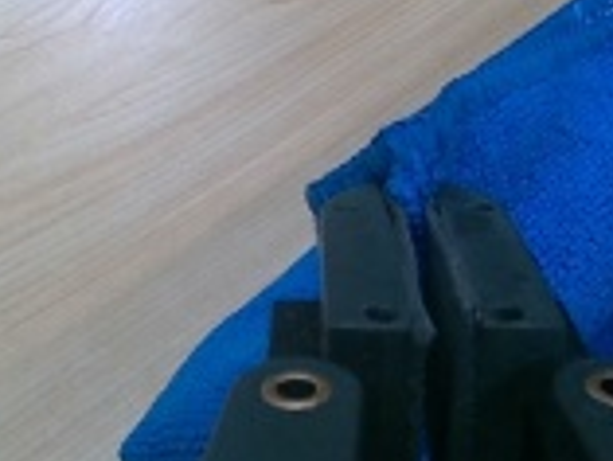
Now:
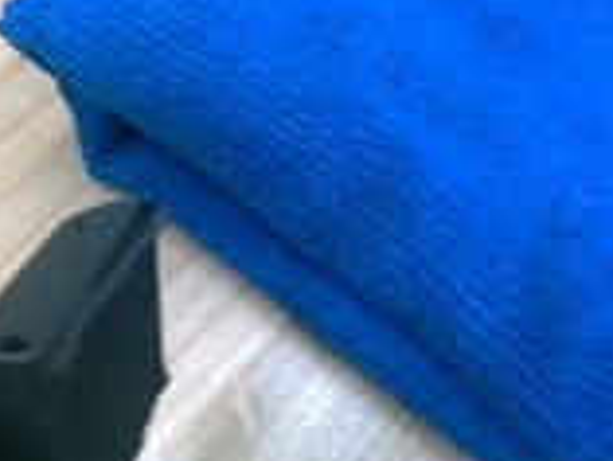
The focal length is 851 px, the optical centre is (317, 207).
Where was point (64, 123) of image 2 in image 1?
out of view
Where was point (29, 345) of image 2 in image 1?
on the gripper
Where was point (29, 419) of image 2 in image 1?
on the gripper
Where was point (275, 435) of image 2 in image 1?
out of view
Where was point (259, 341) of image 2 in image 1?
out of view
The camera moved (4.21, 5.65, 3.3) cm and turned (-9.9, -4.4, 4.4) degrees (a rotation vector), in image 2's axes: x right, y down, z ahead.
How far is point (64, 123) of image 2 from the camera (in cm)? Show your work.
In image 1: out of view, so can't triangulate
Depth by eye: about 15.7 cm
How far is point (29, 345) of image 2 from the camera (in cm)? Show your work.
In image 1: it moves with the camera, so can't triangulate
Depth by eye: about 7.0 cm
